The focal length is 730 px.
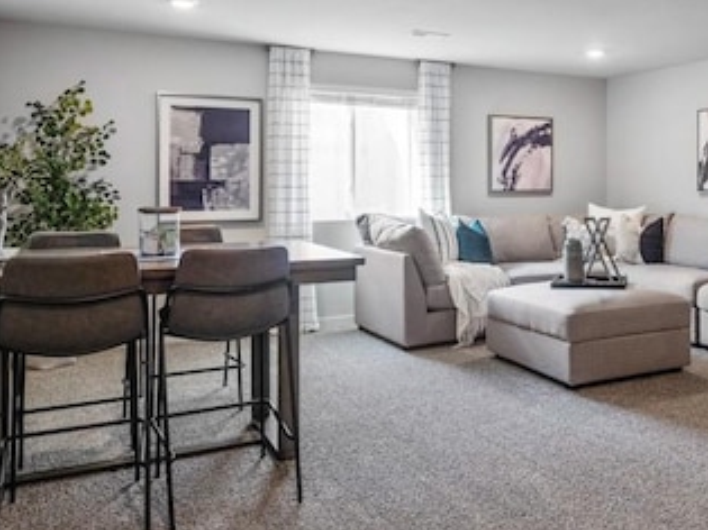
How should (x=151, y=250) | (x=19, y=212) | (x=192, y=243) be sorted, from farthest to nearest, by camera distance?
(x=19, y=212) > (x=192, y=243) > (x=151, y=250)

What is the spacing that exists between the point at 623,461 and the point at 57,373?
3355mm

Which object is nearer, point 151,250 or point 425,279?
point 151,250

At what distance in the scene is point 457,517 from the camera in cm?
257

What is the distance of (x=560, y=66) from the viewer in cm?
624

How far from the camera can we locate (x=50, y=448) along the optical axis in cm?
345

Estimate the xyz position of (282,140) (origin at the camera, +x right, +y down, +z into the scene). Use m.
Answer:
(-0.53, -0.95, 5.62)

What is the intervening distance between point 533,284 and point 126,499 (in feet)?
10.2

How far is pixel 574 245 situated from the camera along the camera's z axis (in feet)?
15.1

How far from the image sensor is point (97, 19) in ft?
16.1

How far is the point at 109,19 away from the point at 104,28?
0.32m

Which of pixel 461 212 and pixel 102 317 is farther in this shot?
pixel 461 212

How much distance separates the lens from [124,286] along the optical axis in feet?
8.51

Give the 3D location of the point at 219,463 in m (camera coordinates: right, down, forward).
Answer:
(-0.54, 0.81, 3.17)

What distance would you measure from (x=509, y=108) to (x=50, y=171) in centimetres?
387

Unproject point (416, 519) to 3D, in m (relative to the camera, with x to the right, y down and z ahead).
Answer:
(0.23, 0.88, 2.58)

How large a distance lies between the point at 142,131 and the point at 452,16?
7.75ft

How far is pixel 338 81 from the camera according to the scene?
19.4 ft

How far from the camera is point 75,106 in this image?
4762 mm

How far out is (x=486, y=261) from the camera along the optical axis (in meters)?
5.87

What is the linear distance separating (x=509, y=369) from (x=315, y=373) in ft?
3.87

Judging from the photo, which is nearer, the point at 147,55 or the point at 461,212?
the point at 147,55

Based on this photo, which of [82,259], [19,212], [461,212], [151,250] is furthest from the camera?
[461,212]
